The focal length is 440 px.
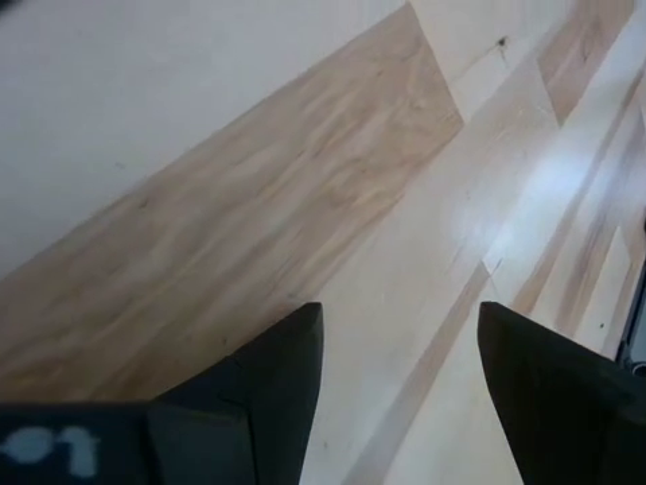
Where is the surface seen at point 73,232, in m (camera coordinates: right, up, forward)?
(-0.045, 0.002, 0.083)

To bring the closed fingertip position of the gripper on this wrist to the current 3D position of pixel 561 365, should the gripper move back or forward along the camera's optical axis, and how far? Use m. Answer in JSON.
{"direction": "back", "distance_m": 0.040}

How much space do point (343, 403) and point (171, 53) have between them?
9.4 cm

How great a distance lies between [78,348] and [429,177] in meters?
0.107

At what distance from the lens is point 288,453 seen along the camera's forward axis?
0.077 meters

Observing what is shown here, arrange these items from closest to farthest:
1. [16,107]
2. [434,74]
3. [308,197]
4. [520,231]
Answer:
1. [16,107]
2. [308,197]
3. [434,74]
4. [520,231]

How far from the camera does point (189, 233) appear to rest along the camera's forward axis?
0.095 meters

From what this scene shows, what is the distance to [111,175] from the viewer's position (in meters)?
0.087

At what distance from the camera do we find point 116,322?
8.6 centimetres

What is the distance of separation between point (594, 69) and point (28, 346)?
28.0 centimetres

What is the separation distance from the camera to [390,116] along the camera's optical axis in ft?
0.434

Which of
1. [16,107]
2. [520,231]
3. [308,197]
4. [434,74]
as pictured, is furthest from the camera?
[520,231]

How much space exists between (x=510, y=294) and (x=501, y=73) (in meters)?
0.090

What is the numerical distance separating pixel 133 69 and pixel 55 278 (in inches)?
1.67

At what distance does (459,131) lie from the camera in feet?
0.501

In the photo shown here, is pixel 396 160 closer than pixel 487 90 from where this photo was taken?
Yes

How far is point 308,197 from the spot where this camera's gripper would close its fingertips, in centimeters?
4.0

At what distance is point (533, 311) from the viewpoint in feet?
0.588

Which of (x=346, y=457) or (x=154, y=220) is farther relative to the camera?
(x=346, y=457)

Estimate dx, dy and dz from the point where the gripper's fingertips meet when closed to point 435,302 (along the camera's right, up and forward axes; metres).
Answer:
(0.016, 0.001, 0.033)

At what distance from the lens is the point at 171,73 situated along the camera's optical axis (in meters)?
0.094

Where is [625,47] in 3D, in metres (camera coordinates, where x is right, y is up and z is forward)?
(0.197, 0.127, 0.266)

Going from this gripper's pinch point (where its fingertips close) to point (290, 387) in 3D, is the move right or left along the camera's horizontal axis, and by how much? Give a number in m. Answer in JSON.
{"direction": "left", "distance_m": 0.026}

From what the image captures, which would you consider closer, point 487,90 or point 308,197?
point 308,197

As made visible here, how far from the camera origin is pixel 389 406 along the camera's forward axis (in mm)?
127

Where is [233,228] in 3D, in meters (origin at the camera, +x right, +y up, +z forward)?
(-0.020, 0.003, 0.101)

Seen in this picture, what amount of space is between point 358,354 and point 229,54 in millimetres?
83
